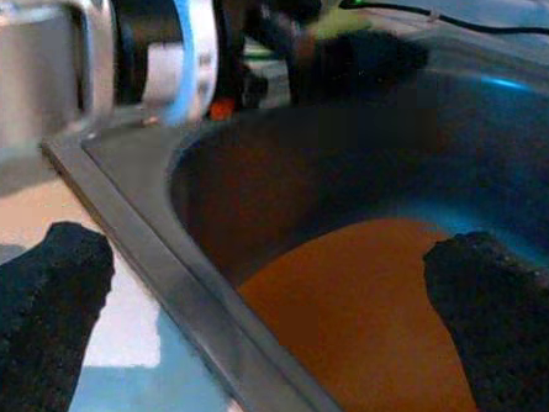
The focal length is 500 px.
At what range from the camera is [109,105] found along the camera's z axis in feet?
0.530

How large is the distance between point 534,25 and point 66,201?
46.6cm

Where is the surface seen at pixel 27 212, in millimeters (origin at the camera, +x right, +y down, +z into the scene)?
(-131, 4, 253)

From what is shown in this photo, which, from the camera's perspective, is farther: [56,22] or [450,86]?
[450,86]

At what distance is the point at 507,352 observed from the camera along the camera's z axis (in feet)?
0.268

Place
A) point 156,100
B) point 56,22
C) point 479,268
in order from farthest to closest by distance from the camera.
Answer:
point 156,100, point 56,22, point 479,268

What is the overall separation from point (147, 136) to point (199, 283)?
5.65 inches

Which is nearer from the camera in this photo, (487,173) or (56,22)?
(56,22)

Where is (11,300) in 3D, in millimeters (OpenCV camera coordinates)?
(-37, 13, 67)

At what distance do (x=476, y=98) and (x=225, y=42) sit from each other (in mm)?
337

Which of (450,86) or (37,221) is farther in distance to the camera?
(450,86)

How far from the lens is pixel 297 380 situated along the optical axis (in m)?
0.178

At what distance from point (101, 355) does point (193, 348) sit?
34 mm

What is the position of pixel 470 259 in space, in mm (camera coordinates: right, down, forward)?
(34, 9, 90)

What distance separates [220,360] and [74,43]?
12.0 cm

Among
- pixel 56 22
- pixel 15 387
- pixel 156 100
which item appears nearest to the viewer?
pixel 15 387

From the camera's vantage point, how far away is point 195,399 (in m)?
0.170

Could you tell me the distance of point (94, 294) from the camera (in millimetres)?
90

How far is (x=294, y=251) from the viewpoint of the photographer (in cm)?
44.3

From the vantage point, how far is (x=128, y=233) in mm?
239

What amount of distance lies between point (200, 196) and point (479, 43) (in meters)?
0.330

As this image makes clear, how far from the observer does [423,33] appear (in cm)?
51.8

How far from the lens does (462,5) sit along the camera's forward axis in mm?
538
